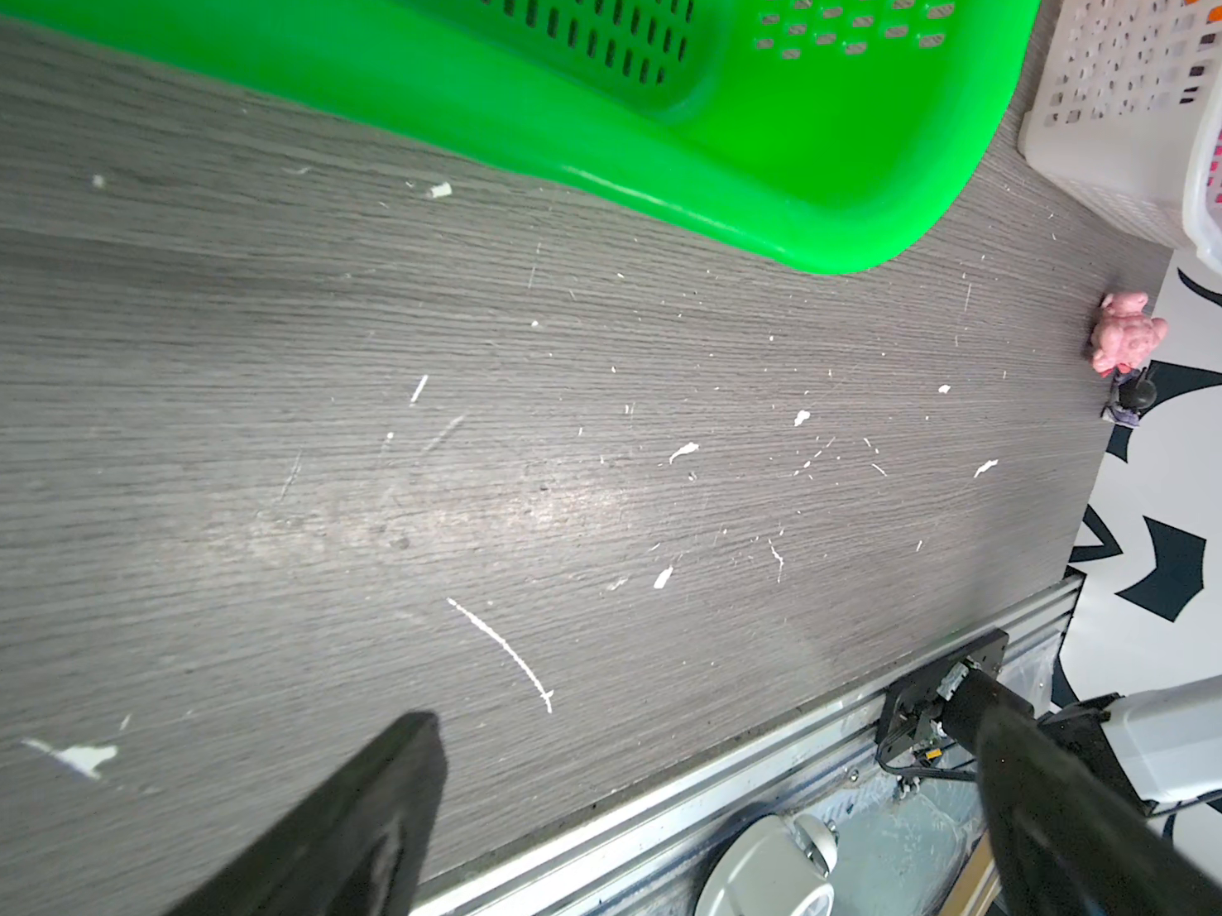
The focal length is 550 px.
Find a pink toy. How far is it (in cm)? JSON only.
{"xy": [1125, 333], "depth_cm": 47.1}
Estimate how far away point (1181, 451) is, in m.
0.62
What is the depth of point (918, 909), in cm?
66.2
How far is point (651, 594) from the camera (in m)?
0.26
